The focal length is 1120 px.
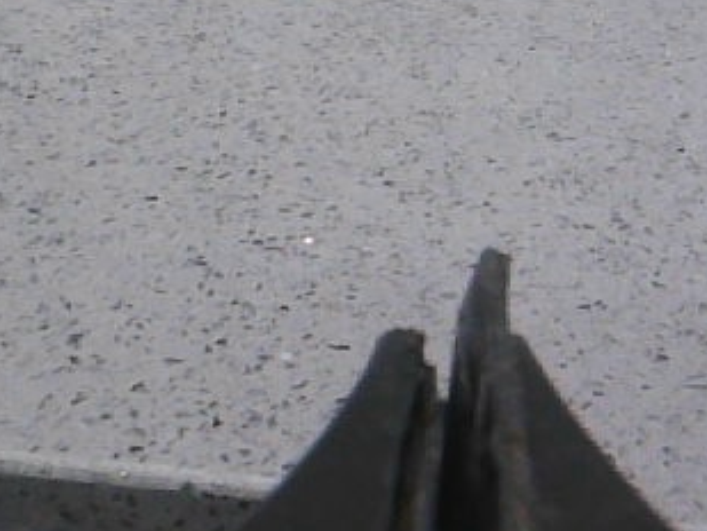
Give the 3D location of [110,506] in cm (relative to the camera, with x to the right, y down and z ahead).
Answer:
(-4.0, 4.0, 19.8)

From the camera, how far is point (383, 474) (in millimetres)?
85

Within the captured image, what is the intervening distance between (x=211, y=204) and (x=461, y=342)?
0.143 meters

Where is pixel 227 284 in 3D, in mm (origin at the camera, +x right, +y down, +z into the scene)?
(-26, 4, 237)

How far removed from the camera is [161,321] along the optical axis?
0.745ft

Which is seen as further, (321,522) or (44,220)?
(44,220)

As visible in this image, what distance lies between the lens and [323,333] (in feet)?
0.738

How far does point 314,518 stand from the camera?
0.261ft

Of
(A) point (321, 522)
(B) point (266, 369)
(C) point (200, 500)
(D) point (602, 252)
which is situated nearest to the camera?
(A) point (321, 522)

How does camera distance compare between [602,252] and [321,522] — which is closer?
[321,522]

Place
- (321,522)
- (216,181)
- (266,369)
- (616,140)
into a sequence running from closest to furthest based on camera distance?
(321,522)
(266,369)
(216,181)
(616,140)

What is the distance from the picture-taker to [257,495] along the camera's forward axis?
19.2cm

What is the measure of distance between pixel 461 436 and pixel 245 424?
0.099 m

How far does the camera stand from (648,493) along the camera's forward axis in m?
0.191

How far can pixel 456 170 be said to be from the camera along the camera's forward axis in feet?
0.905

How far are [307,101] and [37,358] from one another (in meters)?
0.114

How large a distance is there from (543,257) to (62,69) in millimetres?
149

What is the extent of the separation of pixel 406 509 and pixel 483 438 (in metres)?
0.012

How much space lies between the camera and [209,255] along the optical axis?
246 millimetres

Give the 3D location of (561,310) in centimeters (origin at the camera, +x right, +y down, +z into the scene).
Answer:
(4.3, 0.9, 23.2)

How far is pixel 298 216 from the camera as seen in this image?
25.9 centimetres

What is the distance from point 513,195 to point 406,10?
0.112 m

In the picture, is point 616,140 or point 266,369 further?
point 616,140
